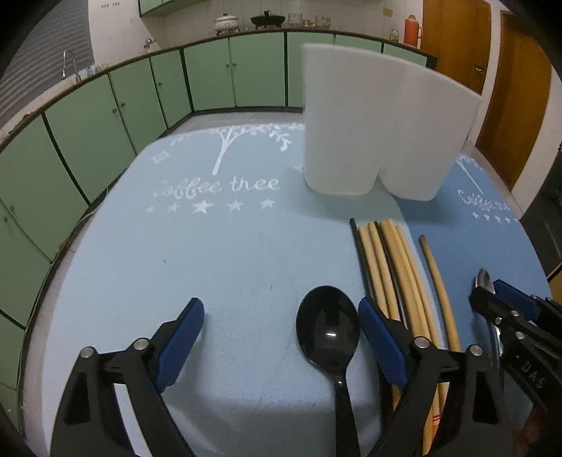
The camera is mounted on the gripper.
between the surface at (381, 77) and the surface at (428, 211) which is further from camera
Answer: The surface at (428, 211).
Are the camera and the surface at (327, 231) separated by more than 8 cm?
Answer: Yep.
what is distance of the surface at (205, 391) to the camera
Answer: 9.0 cm.
What distance separates the surface at (159, 246) from the camera?
Answer: 14.9 cm.
Order the surface at (148, 266) and the surface at (311, 345) by distance to the camera: which is closest?
Answer: The surface at (311, 345).
What's the 3D distance the surface at (159, 246) to the surface at (311, 345)?
Answer: 13.0 cm.
